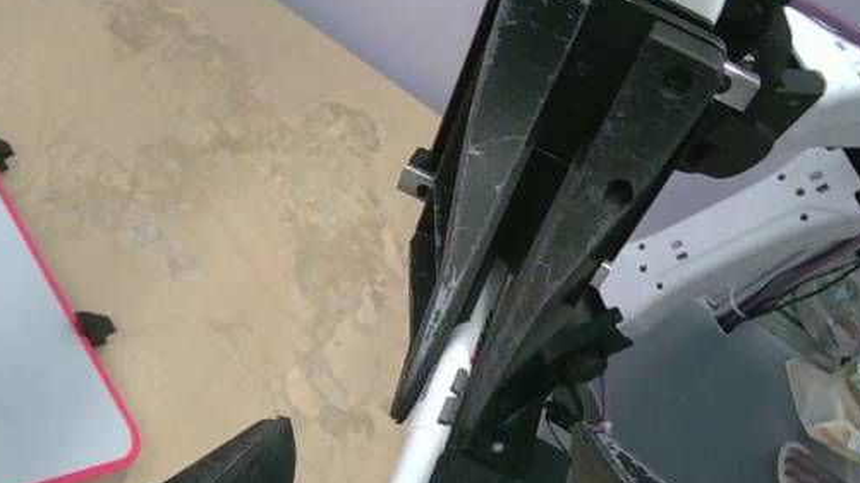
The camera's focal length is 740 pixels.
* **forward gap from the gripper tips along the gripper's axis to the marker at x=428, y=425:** 1.7 cm.
